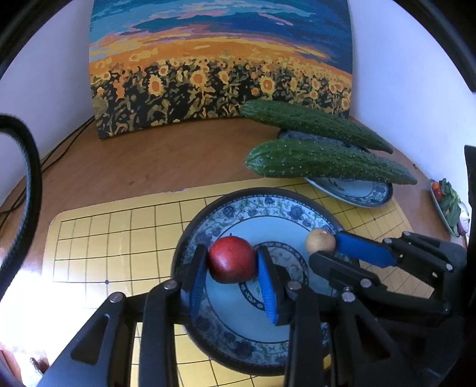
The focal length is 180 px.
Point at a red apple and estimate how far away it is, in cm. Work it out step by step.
Pixel: (232, 261)
Opposite edges: (227, 236), (235, 283)
Apparent size = √((235 - 227)² + (283 - 236)²) = 48 px
Physical size ≈ 3.0 cm
Distance = focal length · physical size / apparent size = 180 · 3.0 / 48 = 11.2 cm
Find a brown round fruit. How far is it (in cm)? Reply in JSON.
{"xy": [319, 239], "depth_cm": 12.4}
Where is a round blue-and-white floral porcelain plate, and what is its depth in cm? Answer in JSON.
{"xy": [232, 329], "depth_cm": 10.0}
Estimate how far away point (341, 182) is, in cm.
18.8
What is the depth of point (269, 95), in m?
0.256
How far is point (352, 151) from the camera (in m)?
0.143
